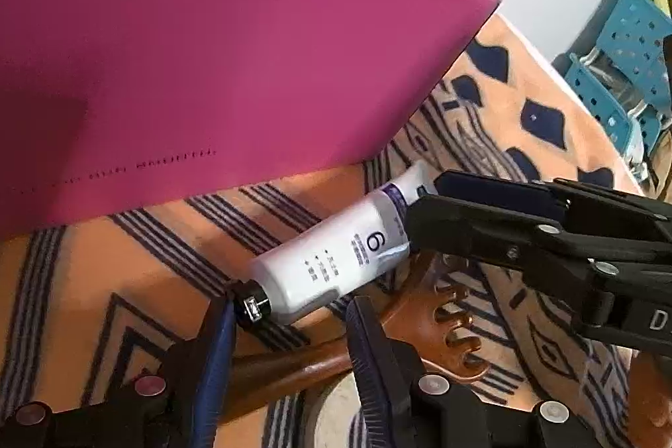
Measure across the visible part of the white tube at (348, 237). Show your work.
True size ≈ 2.6 cm
Endpoints: (335, 214), (373, 278)
Size in the image = √((373 - 335)² + (278 - 214)²) = 74 px
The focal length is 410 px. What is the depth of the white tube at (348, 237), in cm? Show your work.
Depth = focal length × true size / size in the image = 410 × 2.6 / 74 = 14.4 cm
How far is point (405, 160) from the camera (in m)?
0.214
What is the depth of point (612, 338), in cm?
8.0
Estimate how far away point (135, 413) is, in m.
0.067
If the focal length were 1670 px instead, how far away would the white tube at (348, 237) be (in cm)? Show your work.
Depth = focal length × true size / size in the image = 1670 × 2.6 / 74 = 58.7 cm
